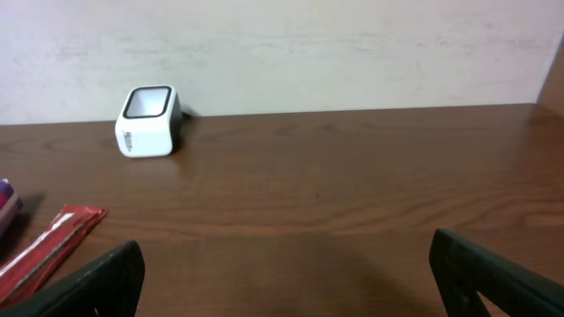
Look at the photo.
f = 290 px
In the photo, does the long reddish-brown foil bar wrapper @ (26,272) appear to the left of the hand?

yes

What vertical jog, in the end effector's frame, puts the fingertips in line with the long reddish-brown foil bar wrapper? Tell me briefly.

Move 13.7 centimeters down.

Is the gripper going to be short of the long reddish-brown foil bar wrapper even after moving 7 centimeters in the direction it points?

yes

